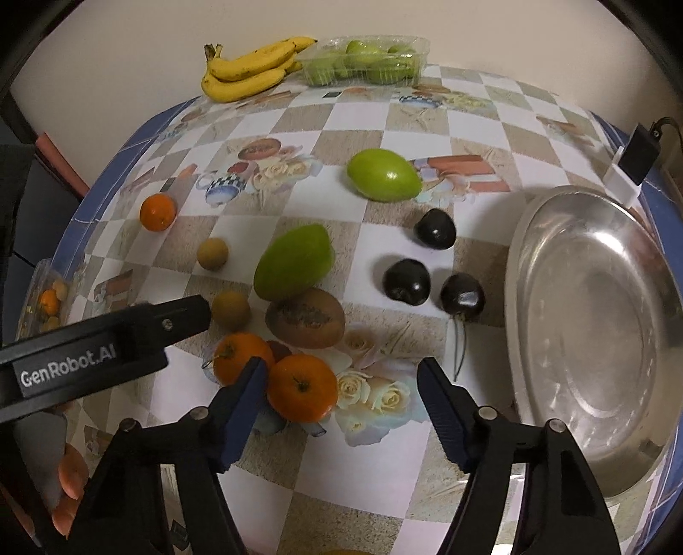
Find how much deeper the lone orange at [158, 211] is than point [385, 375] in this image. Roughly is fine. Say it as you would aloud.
sixty-four millimetres

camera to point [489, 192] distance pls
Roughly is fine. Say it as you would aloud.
one hundred seventy-five millimetres

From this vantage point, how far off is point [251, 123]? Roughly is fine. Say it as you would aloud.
two hundred seventy-six millimetres

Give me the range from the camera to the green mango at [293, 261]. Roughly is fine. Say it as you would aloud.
one hundred forty-four millimetres

